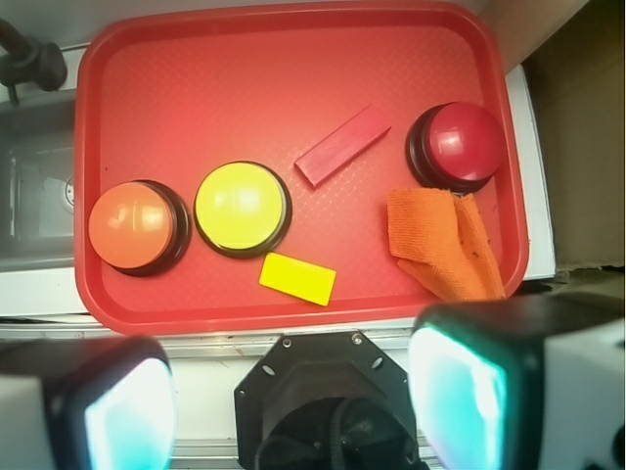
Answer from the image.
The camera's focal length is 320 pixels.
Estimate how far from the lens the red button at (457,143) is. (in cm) I'd estimate 26.9 cm.
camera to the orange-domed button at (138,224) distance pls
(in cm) Roughly 26.9 cm from the viewpoint.
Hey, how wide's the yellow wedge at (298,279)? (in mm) Maybe 33 mm.
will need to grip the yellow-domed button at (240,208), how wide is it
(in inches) 3.3 in
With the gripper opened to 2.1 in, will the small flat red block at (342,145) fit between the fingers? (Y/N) Y
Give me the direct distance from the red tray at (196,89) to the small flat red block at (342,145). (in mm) It comes to 157 mm.
